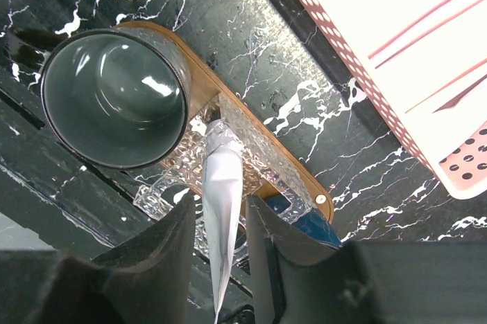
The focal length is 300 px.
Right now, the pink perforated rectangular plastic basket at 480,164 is 27.1 cm from the gripper tips.
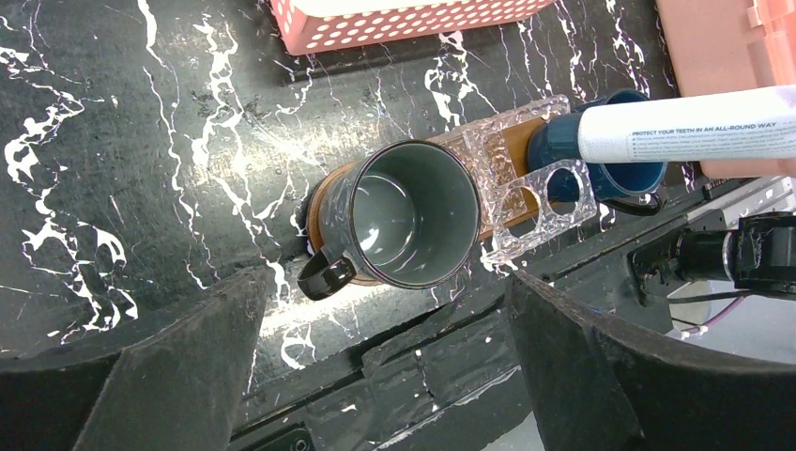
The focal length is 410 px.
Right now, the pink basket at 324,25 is 20.9 cm from the gripper tips.
